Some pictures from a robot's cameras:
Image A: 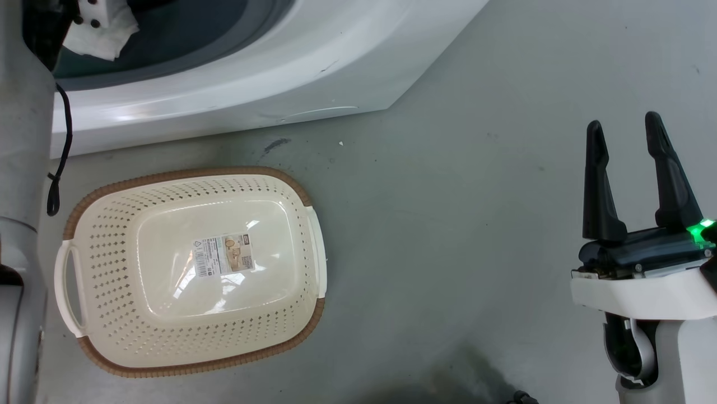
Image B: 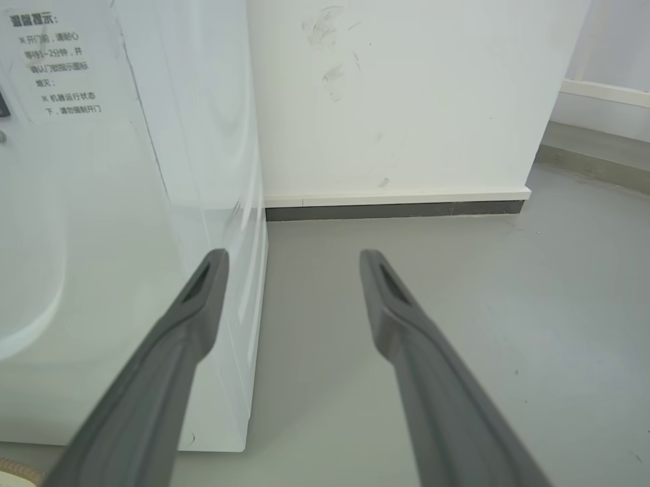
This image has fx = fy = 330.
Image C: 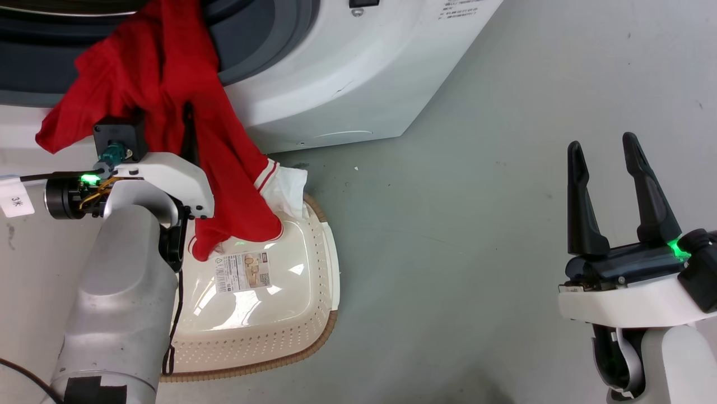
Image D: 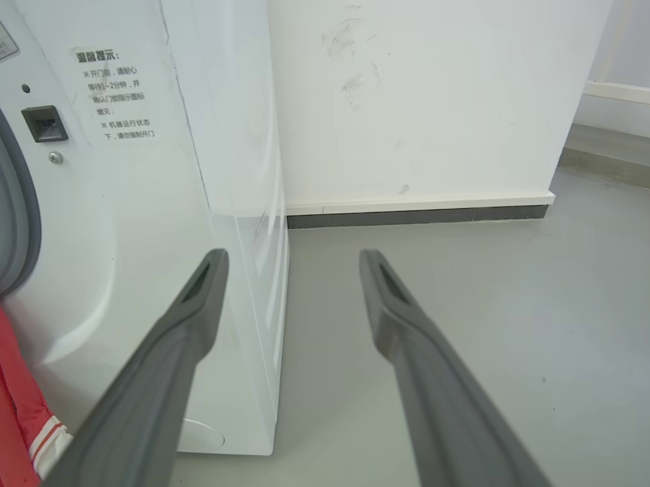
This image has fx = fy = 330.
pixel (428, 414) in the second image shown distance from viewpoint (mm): 68
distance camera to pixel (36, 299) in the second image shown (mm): 264
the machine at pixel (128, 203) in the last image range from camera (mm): 208
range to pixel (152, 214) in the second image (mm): 201
